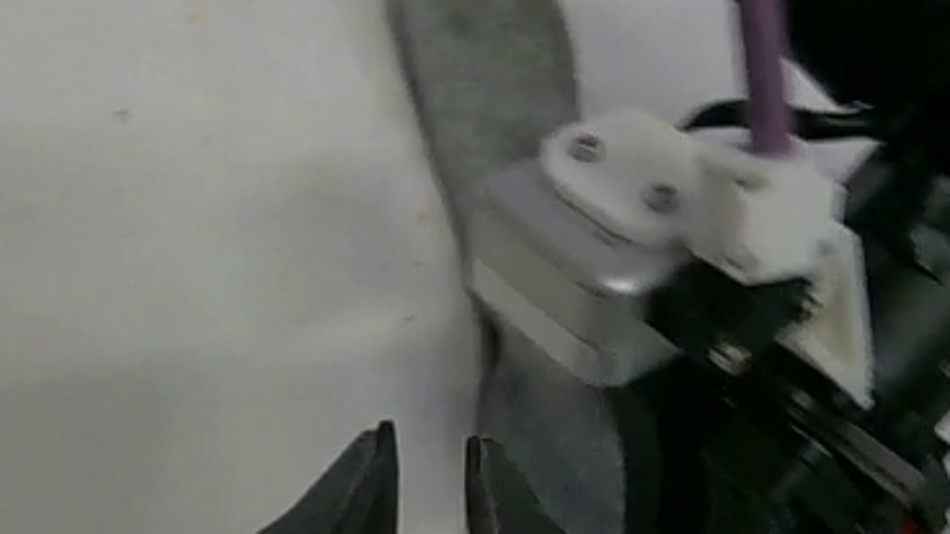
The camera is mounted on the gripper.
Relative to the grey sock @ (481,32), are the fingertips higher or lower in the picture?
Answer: Lower.
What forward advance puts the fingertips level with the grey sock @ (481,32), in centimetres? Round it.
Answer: 23 centimetres.
